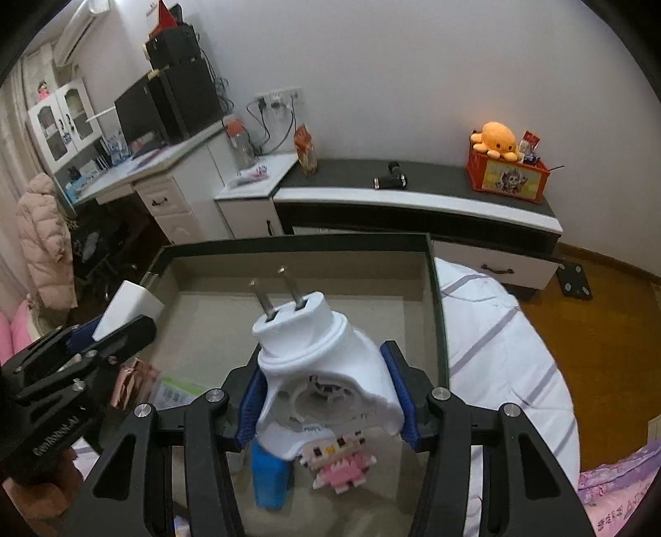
(1) Out of the point at (367, 348) and the point at (140, 275), which one is the farther away?
Solution: The point at (140, 275).
(2) Figure out whether the point at (115, 304) or the point at (201, 279) is nearer the camera.
Solution: The point at (115, 304).
(3) Compute the depth of the point at (371, 310) in camera coordinates.
Solution: About 22.0 cm.
(4) So how far away from us is the point at (317, 402) in this picture?
Solution: About 8.9 cm.
(5) distance camera the point at (523, 142)
Solution: About 71.0 cm.
(6) Now find how far the point at (317, 402) is from the point at (371, 310).
Solution: About 14.0 cm.
(7) Can you measure the point at (523, 142) to the point at (115, 304)?
Solution: About 129.5 cm.
(8) Please give distance of the point at (201, 279) from the point at (140, 275).
Solution: About 173.2 cm.
